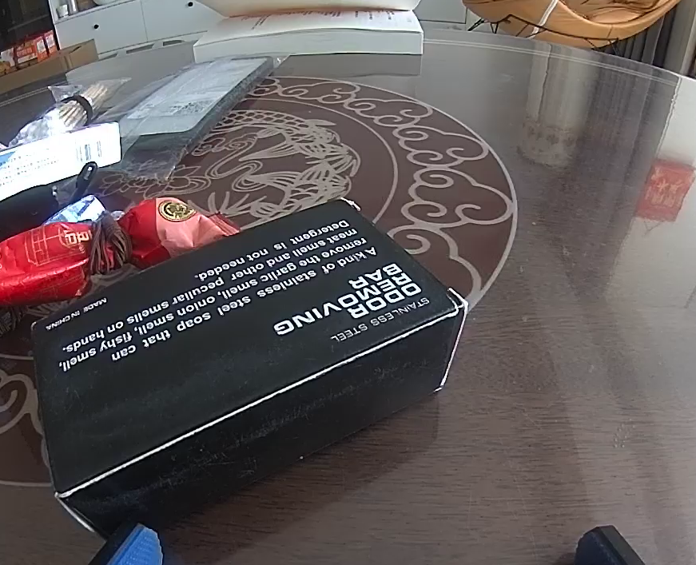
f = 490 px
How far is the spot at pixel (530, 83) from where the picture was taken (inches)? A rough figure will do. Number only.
14
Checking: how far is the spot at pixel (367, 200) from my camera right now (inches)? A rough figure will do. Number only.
8
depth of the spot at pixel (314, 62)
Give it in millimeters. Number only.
387
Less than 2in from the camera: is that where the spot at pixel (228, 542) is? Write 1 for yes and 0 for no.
0
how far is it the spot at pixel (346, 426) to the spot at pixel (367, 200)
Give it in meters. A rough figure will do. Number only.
0.12
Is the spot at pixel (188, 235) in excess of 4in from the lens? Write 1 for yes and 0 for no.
1
